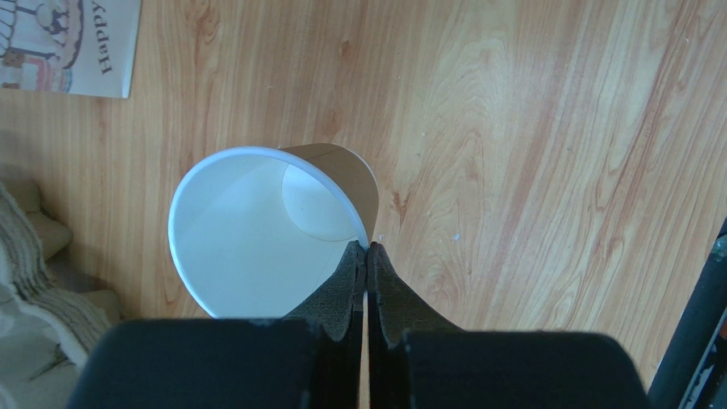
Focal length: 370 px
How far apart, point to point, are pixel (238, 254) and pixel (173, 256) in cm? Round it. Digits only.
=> 3
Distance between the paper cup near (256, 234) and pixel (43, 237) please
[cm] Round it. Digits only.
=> 21
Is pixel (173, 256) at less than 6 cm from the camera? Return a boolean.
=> false
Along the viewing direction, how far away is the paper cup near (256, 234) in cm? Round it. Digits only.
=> 19
